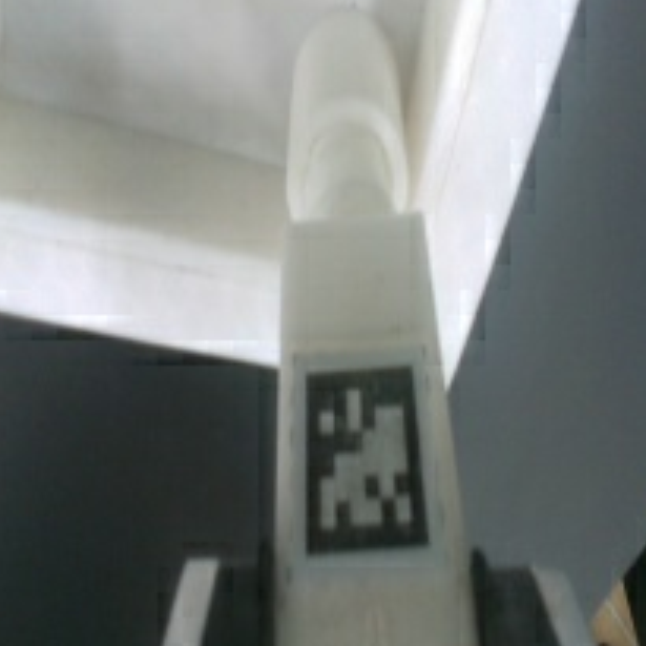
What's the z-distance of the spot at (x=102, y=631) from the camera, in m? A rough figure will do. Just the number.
0.31

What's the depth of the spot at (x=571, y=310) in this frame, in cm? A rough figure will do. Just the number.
19

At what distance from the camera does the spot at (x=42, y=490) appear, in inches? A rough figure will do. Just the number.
10

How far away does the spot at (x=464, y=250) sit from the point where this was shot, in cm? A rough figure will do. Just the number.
14

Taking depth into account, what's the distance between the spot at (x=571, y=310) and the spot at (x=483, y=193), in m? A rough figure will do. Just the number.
0.08

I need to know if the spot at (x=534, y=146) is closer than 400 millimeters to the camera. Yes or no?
yes

